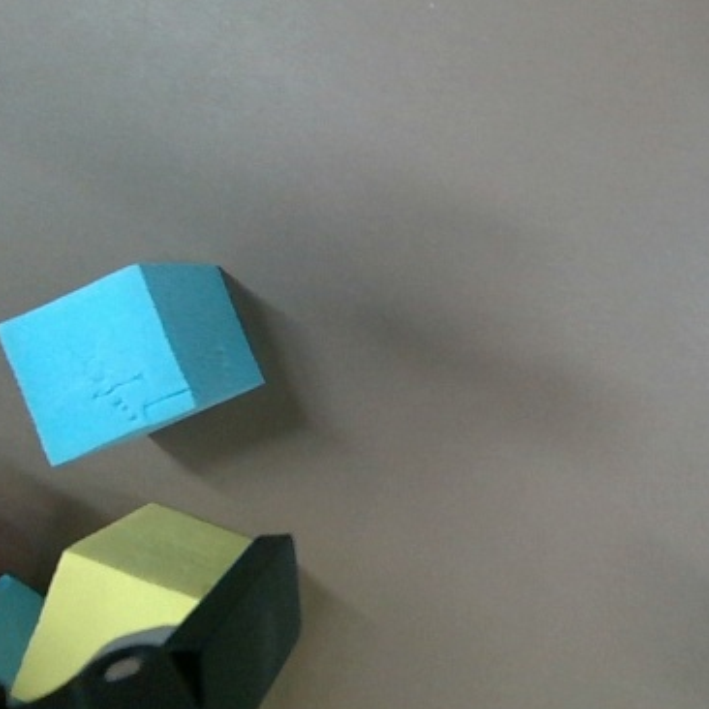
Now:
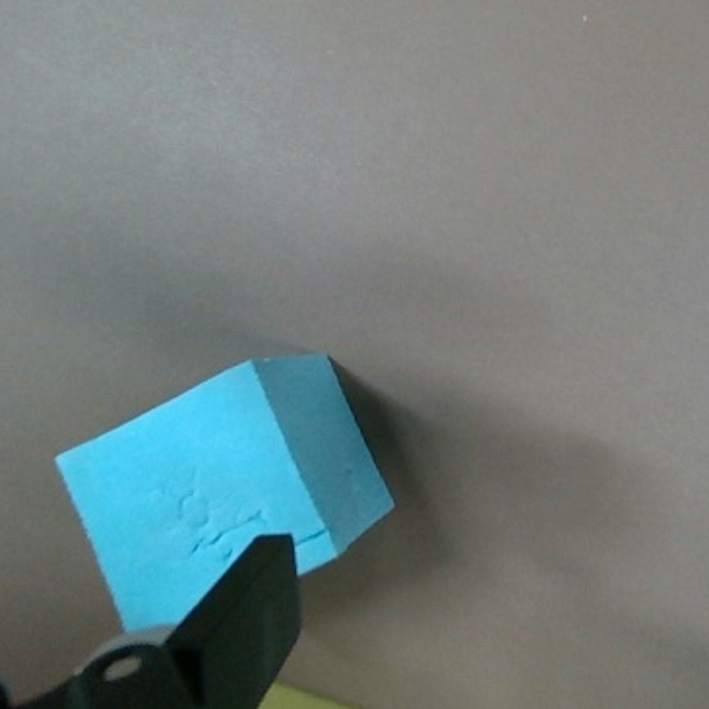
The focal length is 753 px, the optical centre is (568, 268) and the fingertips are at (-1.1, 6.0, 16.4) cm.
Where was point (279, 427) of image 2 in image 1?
[158, 312]
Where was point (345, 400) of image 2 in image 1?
[230, 300]
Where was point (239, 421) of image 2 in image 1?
[130, 306]
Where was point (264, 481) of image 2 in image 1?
[145, 351]
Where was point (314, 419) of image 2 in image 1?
[194, 311]
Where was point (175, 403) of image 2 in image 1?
[83, 291]
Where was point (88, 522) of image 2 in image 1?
[18, 374]
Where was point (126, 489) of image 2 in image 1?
[46, 351]
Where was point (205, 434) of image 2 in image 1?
[104, 314]
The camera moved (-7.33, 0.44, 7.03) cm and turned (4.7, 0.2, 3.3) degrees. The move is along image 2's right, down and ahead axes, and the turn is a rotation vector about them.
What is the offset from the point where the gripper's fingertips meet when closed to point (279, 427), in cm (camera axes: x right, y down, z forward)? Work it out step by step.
Same point in image 1: (158, 312)
Lens distortion: small
With the camera's turn undone = (158, 312) rotated by (-4.7, -0.2, -3.3) degrees = (156, 399)
Parallax in x = 156 - 279 = -123 px
Pixels from centre = 156 - 568 = -412 px
Depth = (focal length · move right - pixels from centre · move ahead) / parallax = (753 · (-7.33) - (-412) · 7.03) / (-123) = (-5519.49 - (-2896.36)) / (-123) = -2623.13 / (-123) = 21.3 cm
Right of the camera = (x - centre x) · depth / focal length = (279 - 568) · 21.3 / 753 = -8.2 cm
Down from the camera = (y - centre y) · depth / focal length = (427 - 268) · 21.3 / 753 = 4.5 cm
From the fingertips = (right, down, depth) - fingertips = (-8.2, 4.5, 21.3) - (-1.1, 6.0, 16.4) = (-7.1, -1.5, 4.9) cm
Between the fingers? no
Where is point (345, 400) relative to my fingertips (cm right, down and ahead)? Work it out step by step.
Same point in image 1: (230, 300)
Lens distortion: small
With the camera's turn undone = (230, 300) rotated by (-4.7, -0.2, -3.3) degrees = (228, 382)
Parallax in x = 228 - 345 = -117 px
Pixels from centre = 228 - 568 = -340 px
Depth = (focal length · move right - pixels from centre · move ahead) / parallax = (753 · (-7.33) - (-340) · 7.03) / (-117) = (-5519.49 - (-2390.2)) / (-117) = -3129.29 / (-117) = 26.7 cm
Right of the camera = (x - centre x) · depth / focal length = (345 - 568) · 26.7 / 753 = -7.9 cm
Down from the camera = (y - centre y) · depth / focal length = (400 - 268) · 26.7 / 753 = 4.7 cm
From the fingertips = (right, down, depth) - fingertips = (-7.9, 4.7, 26.7) - (-1.1, 6.0, 16.4) = (-6.8, -1.3, 10.3) cm
Between the fingers? no
